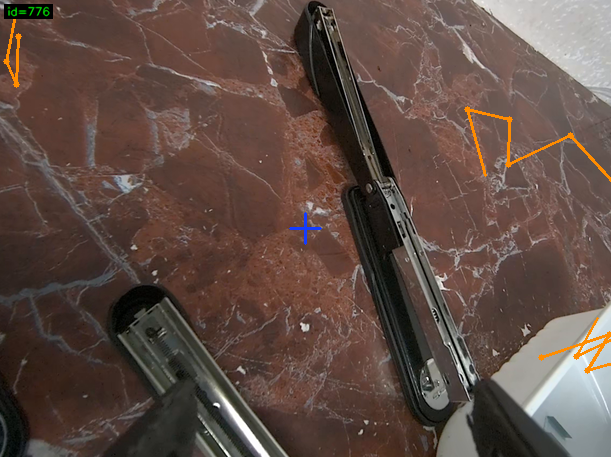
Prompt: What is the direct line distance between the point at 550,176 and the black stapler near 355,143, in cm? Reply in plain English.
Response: The distance from the point at 550,176 to the black stapler near 355,143 is 31.1 cm.

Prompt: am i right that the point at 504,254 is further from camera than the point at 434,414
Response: Yep.

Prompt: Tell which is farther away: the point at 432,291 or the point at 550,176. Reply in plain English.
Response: Comparing the point at 432,291 with the point at 550,176, the object at greater depth is the point at 550,176.

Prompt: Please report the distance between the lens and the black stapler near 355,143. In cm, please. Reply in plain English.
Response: The z-distance from the camera to the black stapler near 355,143 is 24.5 cm.

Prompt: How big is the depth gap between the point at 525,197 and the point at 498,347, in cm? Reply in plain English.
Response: The point at 525,197 sits deeper in the scene than the point at 498,347, by 7.8 cm.

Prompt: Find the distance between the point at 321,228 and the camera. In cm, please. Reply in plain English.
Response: By my estimate, the point at 321,228 is 24.5 cm from the camera.

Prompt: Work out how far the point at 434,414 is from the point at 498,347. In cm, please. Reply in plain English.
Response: Measured in 3D, the distance from the point at 434,414 to the point at 498,347 is 9.7 cm.

